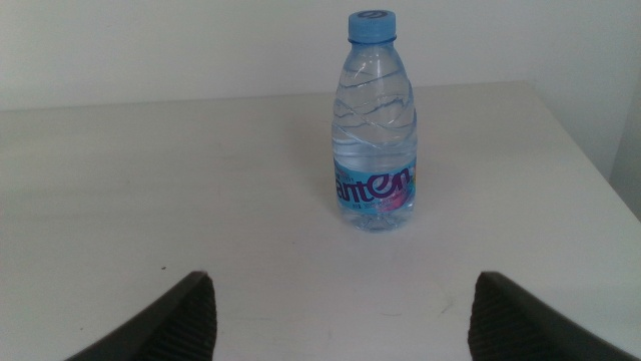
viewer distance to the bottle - 0.314 meters
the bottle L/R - right
